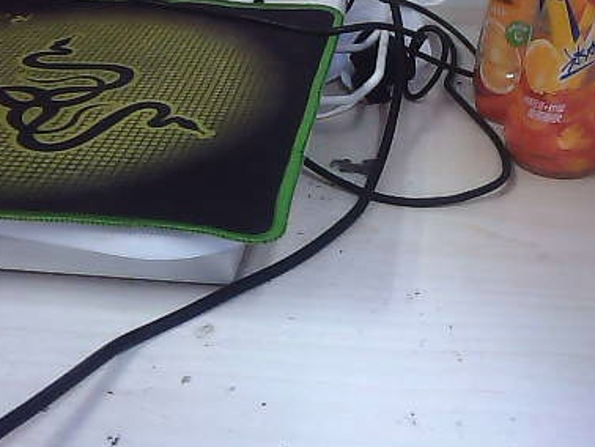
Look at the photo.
Camera distance of the spot at column 558, row 54? Measure in mm. No need to be exact. -> Roughly 394 mm.
Let me check the distance from the spot at column 567, row 98 to the spot at column 558, row 54. Measure in mm. No need to be exact. -> Roughly 26 mm.
What's the depth to the spot at column 567, row 98? Measure in mm. No need to be exact. -> Roughly 402 mm.
Tell me the distance from the camera to the spot at column 389, row 419. Measure in mm. No need to be exact. -> Roughly 280 mm.
Please tell me the depth of the spot at column 438, row 347 as seen from the camera. Measure in mm. No need to be exact. -> Roughly 313 mm.
